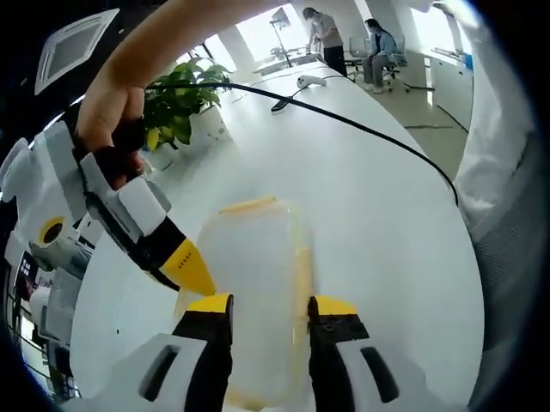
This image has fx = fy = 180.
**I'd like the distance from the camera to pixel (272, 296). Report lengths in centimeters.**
18.8 centimeters, roughly.

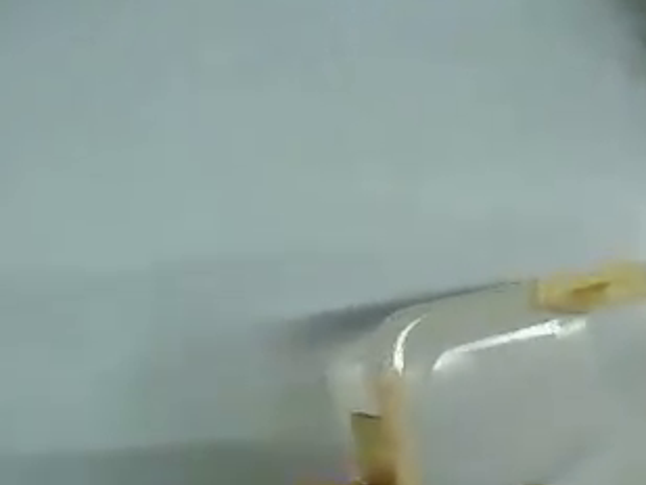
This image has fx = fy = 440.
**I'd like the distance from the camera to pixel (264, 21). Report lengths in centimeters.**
20.9 centimeters, roughly.

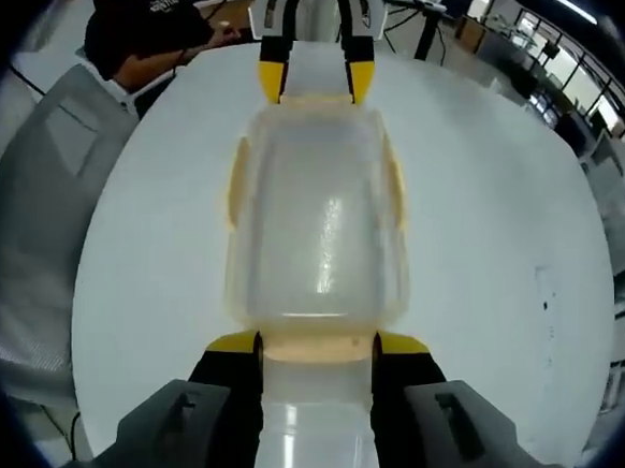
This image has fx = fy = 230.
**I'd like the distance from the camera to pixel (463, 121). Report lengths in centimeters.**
26.9 centimeters, roughly.

